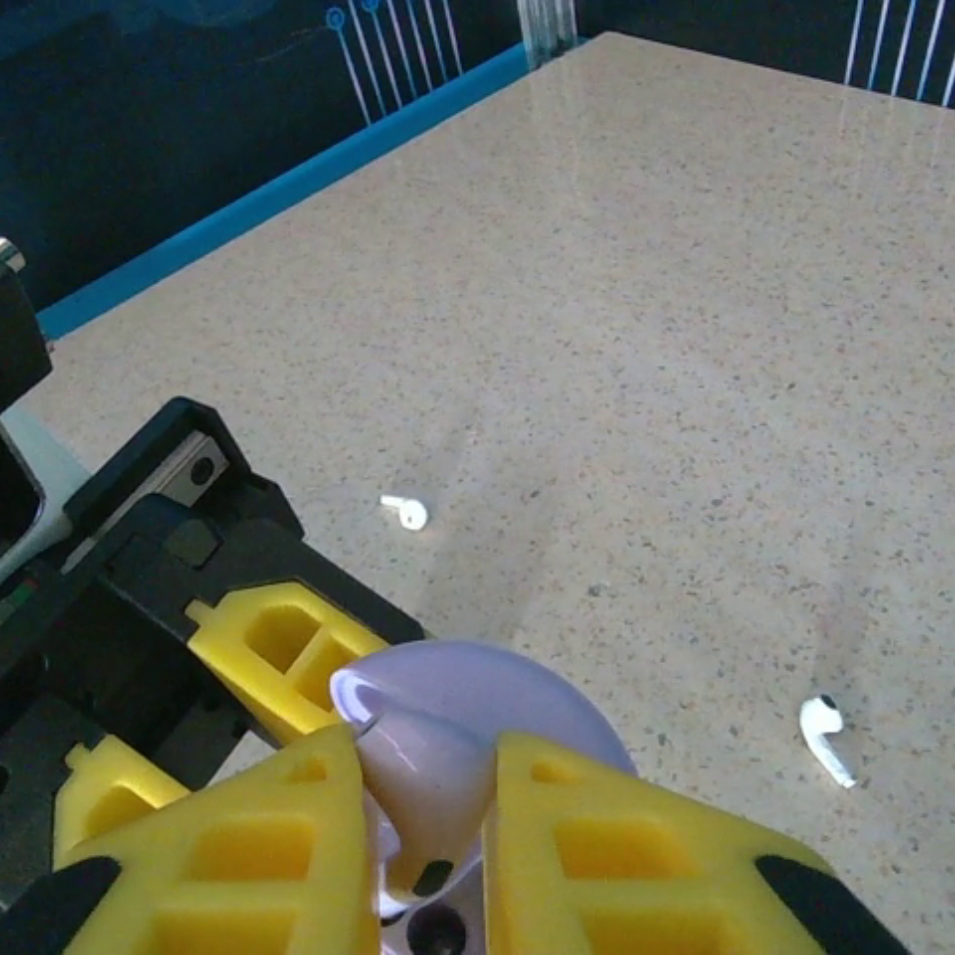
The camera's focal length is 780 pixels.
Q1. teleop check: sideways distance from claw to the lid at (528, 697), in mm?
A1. 12 mm to the right

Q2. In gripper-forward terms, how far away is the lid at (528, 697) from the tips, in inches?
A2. 0.4 in

